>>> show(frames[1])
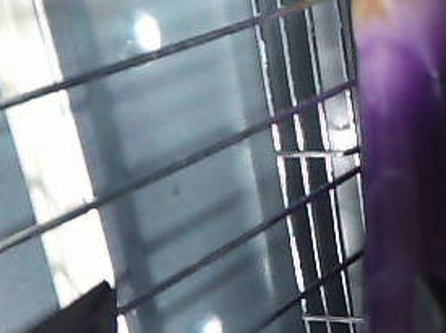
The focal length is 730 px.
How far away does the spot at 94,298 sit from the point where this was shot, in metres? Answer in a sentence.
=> The estimated depth of the spot at 94,298 from the camera is 0.114 metres.
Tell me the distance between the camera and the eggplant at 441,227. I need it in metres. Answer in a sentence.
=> The eggplant at 441,227 is at a depth of 0.119 metres.
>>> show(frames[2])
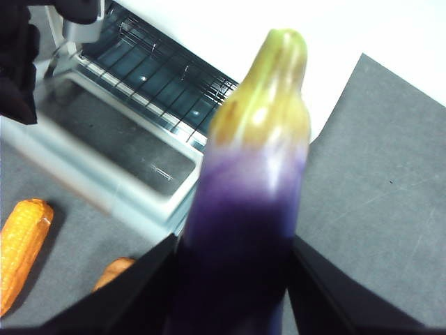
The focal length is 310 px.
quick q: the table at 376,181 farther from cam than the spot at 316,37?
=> yes
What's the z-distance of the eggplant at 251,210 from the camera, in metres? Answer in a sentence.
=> The range from the camera to the eggplant at 251,210 is 0.091 metres.
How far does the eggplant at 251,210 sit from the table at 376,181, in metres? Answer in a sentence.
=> The straight-line distance between the table at 376,181 and the eggplant at 251,210 is 0.544 metres.
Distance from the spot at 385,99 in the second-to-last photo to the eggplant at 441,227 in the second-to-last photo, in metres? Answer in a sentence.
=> In the real scene, the eggplant at 441,227 in the second-to-last photo and the spot at 385,99 in the second-to-last photo are separated by 0.023 metres, point to point.
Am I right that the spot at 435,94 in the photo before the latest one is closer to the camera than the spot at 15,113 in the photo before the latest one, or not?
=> yes
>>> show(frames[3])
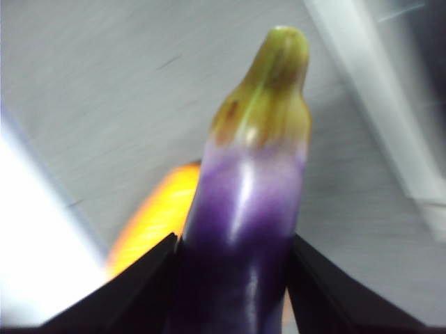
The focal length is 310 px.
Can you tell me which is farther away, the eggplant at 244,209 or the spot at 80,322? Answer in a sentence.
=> Between the eggplant at 244,209 and the spot at 80,322, the object deeper in the scene is the eggplant at 244,209.
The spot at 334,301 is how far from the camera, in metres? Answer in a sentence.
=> The distance from the camera to the spot at 334,301 is 0.074 metres.
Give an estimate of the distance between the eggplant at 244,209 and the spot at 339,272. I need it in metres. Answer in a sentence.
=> The straight-line distance between the eggplant at 244,209 and the spot at 339,272 is 0.031 metres.
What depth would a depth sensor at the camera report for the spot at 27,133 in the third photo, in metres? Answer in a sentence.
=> In camera coordinates, the spot at 27,133 in the third photo has a depth of 0.300 metres.
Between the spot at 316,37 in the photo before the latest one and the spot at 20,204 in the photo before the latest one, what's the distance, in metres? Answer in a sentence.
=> The actual distance between the spot at 316,37 in the photo before the latest one and the spot at 20,204 in the photo before the latest one is close to 0.396 metres.
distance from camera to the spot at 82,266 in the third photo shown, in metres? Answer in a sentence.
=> Along the camera's viewing axis, the spot at 82,266 in the third photo shown is 0.310 metres out.
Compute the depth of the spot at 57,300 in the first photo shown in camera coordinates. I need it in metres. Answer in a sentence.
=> The camera sees the spot at 57,300 in the first photo shown at a depth of 0.221 metres.
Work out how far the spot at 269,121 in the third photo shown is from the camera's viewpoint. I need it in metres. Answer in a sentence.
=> The camera depth at the spot at 269,121 in the third photo shown is 0.094 metres.
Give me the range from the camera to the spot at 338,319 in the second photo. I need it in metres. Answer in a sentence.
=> From where the picture was taken, the spot at 338,319 in the second photo is about 0.070 metres away.
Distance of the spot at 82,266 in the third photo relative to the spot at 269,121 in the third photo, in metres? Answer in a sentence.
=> The spot at 269,121 in the third photo and the spot at 82,266 in the third photo are 0.289 metres apart.
